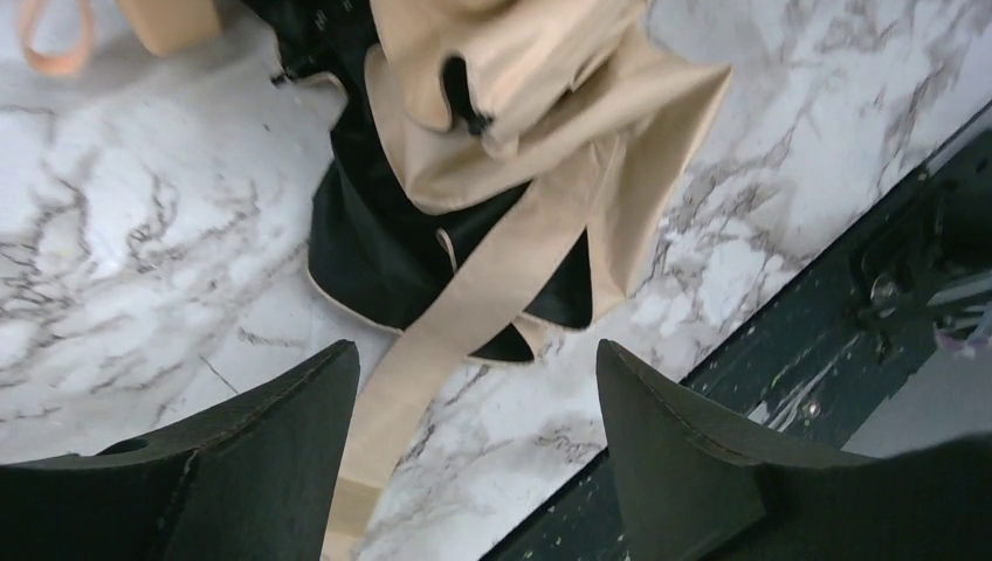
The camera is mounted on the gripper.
The horizontal offset in the image from the tool tip to the strap at x=56, y=64 is 12.8 cm left.
The remaining forward travel before the fingers are even with the strap at x=56, y=64 is 7.1 cm.
